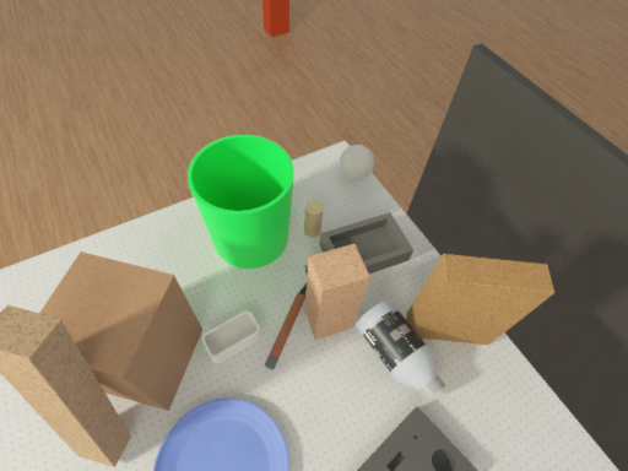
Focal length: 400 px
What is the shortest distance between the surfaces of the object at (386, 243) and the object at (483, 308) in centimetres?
7.2 centimetres
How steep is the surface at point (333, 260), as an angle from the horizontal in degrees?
0 degrees
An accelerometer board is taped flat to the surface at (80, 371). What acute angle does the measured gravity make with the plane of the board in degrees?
0 degrees
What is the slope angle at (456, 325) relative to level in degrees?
90 degrees
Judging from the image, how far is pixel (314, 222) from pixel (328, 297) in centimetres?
17.9 centimetres
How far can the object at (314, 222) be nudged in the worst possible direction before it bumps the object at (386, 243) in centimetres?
1.4 centimetres
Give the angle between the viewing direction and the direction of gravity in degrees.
33 degrees
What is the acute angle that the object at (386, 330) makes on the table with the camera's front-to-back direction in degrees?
38 degrees
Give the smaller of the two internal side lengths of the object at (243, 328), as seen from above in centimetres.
2.8 centimetres
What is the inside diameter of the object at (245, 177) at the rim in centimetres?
11.7 centimetres
